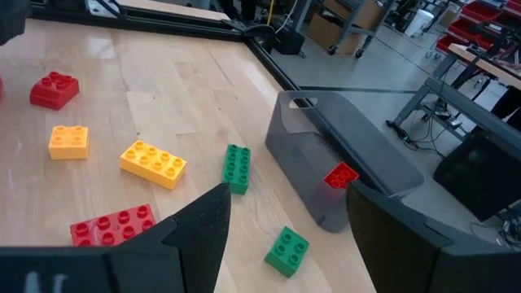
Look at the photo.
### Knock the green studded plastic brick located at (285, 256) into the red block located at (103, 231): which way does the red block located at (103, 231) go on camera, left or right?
left

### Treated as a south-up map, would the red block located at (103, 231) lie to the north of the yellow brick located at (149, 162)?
yes

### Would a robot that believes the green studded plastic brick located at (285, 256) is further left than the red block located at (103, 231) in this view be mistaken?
yes

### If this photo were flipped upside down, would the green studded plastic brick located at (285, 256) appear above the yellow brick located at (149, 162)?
yes

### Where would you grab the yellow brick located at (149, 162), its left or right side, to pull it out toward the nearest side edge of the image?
left

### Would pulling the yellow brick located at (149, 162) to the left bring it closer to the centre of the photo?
no

